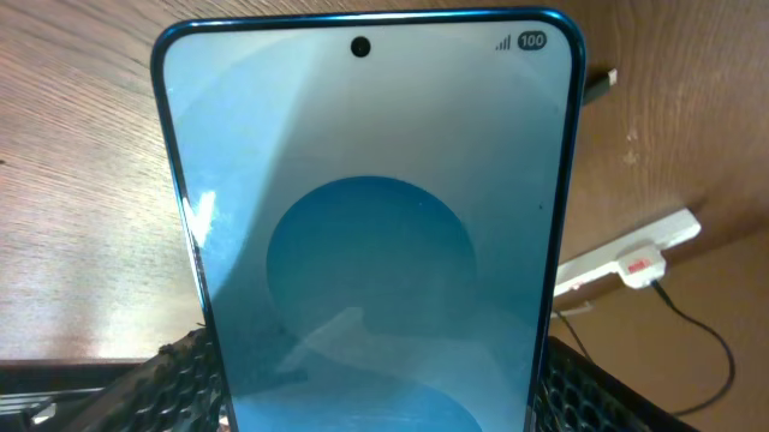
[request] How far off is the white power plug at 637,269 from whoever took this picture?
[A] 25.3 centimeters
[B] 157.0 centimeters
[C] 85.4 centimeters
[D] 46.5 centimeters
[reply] D
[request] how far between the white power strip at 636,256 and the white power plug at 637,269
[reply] 1.7 centimeters
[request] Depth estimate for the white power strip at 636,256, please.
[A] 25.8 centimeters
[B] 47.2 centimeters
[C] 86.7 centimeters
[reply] B
